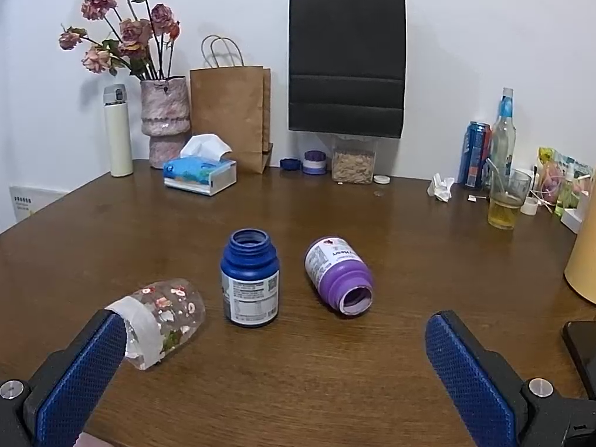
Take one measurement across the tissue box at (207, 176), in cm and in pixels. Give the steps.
True size ≈ 16.5 cm
Edge pixels: (163, 173), (236, 179)
Size in pixels = √((236 - 163)² + (179 - 173)²) = 73 px
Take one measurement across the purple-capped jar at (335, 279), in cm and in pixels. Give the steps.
True size ≈ 6.1 cm
Edge pixels: (319, 293), (361, 259)
Size in pixels = √((361 - 319)² + (293 - 259)²) = 54 px
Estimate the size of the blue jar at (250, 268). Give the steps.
True size ≈ 10.7 cm
Edge pixels: (250, 228), (250, 327)
Size in pixels = 327 - 228 = 99 px
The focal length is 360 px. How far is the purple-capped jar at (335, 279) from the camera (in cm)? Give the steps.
Depth = focal length · true size / size in pixels = 360 · 6.1 / 54 = 40.7 cm
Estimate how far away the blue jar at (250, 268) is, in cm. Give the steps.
Depth = focal length · true size / size in pixels = 360 · 10.7 / 99 = 38.9 cm
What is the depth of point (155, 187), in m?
0.79
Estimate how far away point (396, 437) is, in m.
0.24
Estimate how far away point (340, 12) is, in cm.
66.7
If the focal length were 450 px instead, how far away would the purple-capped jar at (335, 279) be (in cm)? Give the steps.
Depth = focal length · true size / size in pixels = 450 · 6.1 / 54 = 50.8 cm
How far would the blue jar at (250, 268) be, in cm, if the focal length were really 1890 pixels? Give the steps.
Depth = focal length · true size / size in pixels = 1890 · 10.7 / 99 = 204.3 cm
